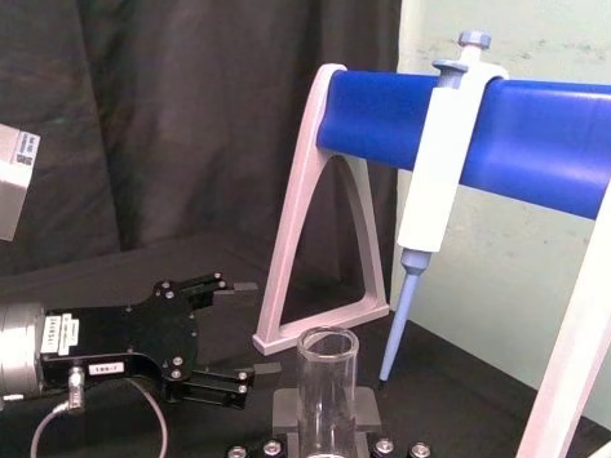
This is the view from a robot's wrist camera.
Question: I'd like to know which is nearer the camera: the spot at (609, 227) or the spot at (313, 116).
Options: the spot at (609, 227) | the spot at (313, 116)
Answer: the spot at (609, 227)

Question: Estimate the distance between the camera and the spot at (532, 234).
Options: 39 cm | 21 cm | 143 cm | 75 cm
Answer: 75 cm

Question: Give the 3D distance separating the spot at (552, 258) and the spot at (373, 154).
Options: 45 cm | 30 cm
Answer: 45 cm

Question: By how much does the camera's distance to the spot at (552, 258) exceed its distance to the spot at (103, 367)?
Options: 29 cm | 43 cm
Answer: 43 cm

